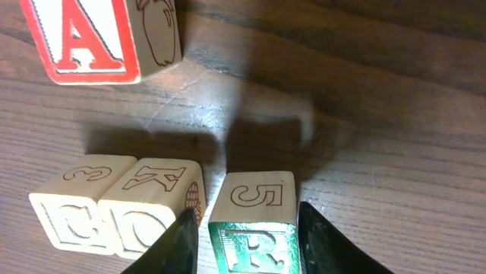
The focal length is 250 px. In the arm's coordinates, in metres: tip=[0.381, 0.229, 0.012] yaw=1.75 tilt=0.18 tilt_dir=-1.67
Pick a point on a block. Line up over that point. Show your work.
Block: at (254, 214)
Going straight down, the gripper lands at: (240, 226)
Offset right in the picture ~ 0.005 m
Offset up in the picture ~ 0.011 m
Picture right, in the arm's axes = (cos(yaw), sin(yaw)) = (cos(1.75), sin(1.75)) = (-0.178, 0.984)
Picture up, in the arm's axes = (-sin(yaw), cos(yaw)) = (-0.984, -0.178)
Move = offset right * picture right + offset up * picture up = 0.005 * (-0.178, 0.984) + 0.011 * (-0.984, -0.178) = (-0.012, 0.003) m
Goal = tip + move = (0.381, 0.229) + (-0.012, 0.003) = (0.369, 0.232) m
Length of the move = sqrt((-0.012)**2 + 0.003**2) = 0.012 m
Lined up to begin with (within 0.02 m)? 0.012 < 0.02, so yes
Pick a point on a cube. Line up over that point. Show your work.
Cube: at (107, 40)
Going straight down, the gripper lands at: (240, 226)
Offset right in the picture ~ -0.033 m
Offset up in the picture ~ 0.067 m
Picture right, in the arm's axes = (cos(yaw), sin(yaw)) = (cos(1.75), sin(1.75)) = (-0.178, 0.984)
Picture up, in the arm's axes = (-sin(yaw), cos(yaw)) = (-0.984, -0.178)
Move = offset right * picture right + offset up * picture up = -0.033 * (-0.178, 0.984) + 0.067 * (-0.984, -0.178) = (-0.060, -0.044) m
Goal = tip + move = (0.381, 0.229) + (-0.060, -0.044) = (0.321, 0.185) m
Length of the move = sqrt((-0.060)**2 + (-0.044)**2) = 0.074 m
Lined up to begin with (within 0.02 m)? 0.074 >= 0.02, so no
